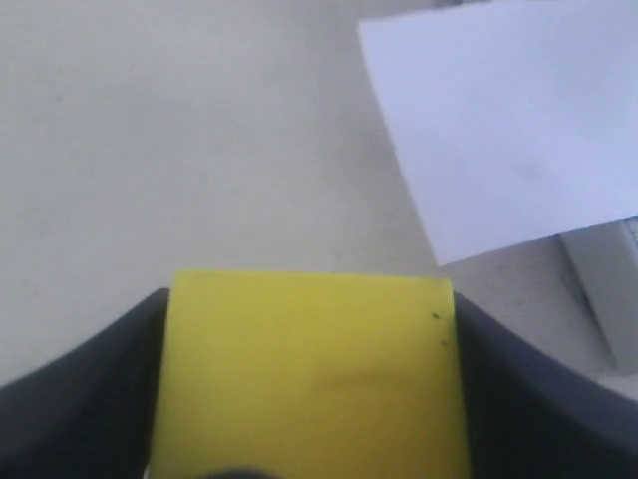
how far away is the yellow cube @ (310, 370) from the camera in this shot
About 9.6 cm.
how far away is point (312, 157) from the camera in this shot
About 22.7 cm.
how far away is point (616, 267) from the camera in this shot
About 18.9 cm.
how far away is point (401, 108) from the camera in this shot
About 20.5 cm.
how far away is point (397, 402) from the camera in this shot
About 9.5 cm.
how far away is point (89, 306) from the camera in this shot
About 18.9 cm.
